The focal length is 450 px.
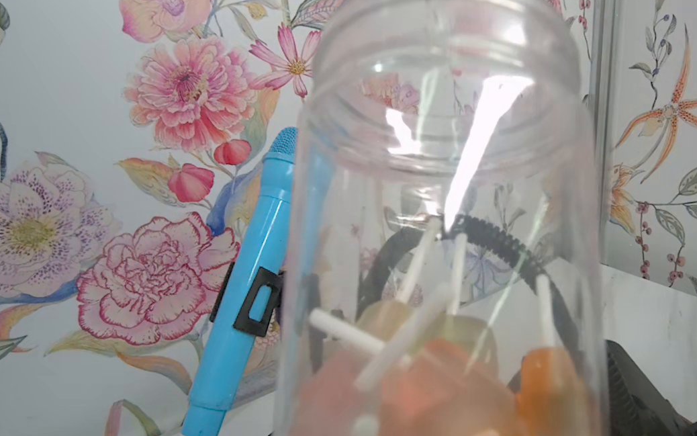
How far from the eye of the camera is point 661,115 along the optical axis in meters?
0.710

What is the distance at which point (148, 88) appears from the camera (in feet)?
1.655

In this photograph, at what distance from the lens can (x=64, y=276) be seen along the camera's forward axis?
506 millimetres

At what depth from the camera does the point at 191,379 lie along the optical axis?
576 millimetres

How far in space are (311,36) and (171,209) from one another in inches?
9.61

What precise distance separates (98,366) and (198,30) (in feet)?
1.129

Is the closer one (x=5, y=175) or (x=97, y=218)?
(x=5, y=175)

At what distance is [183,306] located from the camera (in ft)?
1.828

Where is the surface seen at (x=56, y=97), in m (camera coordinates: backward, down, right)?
(-0.475, -0.103, -0.257)

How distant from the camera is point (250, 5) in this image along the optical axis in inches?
20.82

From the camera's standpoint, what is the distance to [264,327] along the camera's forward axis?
369mm

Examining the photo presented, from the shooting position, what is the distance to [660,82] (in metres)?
0.703

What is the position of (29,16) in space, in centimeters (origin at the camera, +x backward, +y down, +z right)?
(-45.8, -16.4, -26.8)

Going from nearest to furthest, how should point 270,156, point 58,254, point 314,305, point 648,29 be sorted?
point 314,305
point 270,156
point 58,254
point 648,29

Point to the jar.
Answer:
(451, 174)

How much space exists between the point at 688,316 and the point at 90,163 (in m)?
0.770
